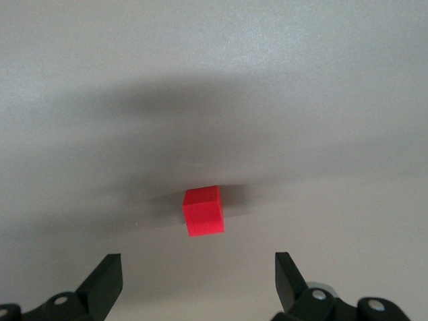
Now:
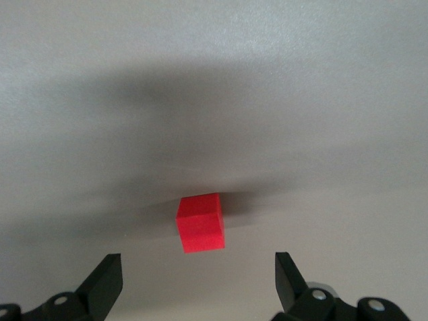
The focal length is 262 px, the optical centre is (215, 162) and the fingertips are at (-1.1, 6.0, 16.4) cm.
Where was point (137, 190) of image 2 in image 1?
[146, 185]
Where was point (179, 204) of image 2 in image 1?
[185, 195]
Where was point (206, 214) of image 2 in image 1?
[209, 201]
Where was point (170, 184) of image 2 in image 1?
[177, 178]
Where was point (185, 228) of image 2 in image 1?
[190, 214]
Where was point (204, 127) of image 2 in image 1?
[206, 128]
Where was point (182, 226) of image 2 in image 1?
[188, 212]
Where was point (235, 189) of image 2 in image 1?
[234, 182]
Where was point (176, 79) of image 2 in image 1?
[182, 88]
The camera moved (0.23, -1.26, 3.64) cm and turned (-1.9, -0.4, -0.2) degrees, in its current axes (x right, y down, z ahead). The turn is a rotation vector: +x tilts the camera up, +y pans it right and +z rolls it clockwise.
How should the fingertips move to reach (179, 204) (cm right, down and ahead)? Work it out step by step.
Same point in image 1: (185, 195)
Lens distortion: small
With the camera's turn undone = (185, 195) rotated by (1.9, 0.4, 0.2) degrees = (187, 186)
Disparity in y = 186 - 204 = -18 px
Pixels from centre = 186 - 162 = 24 px
Depth = (focal length * move down - pixels from centre * move ahead) / disparity = (262 * (-1.26) - 24 * 3.64) / (-18) = (-330.12 - 87.36) / (-18) = -417.48 / (-18) = 23.2 cm
Right of the camera = (x - centre x) * depth / focal length = (179 - 215) * 23.2 / 262 = -3.2 cm
Down from the camera = (y - centre y) * depth / focal length = (204 - 162) * 23.2 / 262 = 3.7 cm
Offset = (right, down, depth) - fingertips = (-3.2, 3.7, 23.2) - (-1.1, 6.0, 16.4) = (-2.1, -2.3, 6.8) cm
If I closed now, would that point be between the fingertips? no
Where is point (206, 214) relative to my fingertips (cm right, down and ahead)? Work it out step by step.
Same point in image 1: (209, 201)
Lens distortion: small
With the camera's turn undone = (209, 201) rotated by (1.9, 0.4, 0.2) degrees = (211, 192)
Disparity in y = 192 - 214 = -22 px
Pixels from centre = 192 - 162 = 30 px
Depth = (focal length * move down - pixels from centre * move ahead) / disparity = (262 * (-1.26) - 30 * 3.64) / (-22) = (-330.12 - 109.2) / (-22) = -439.32 / (-22) = 20.0 cm
Right of the camera = (x - centre x) * depth / focal length = (206 - 215) * 20.0 / 262 = -0.7 cm
Down from the camera = (y - centre y) * depth / focal length = (214 - 162) * 20.0 / 262 = 4.0 cm
Offset = (right, down, depth) - fingertips = (-0.7, 4.0, 20.0) - (-1.1, 6.0, 16.4) = (0.4, -2.0, 3.6) cm
If I closed now, would that point be between the fingertips? no
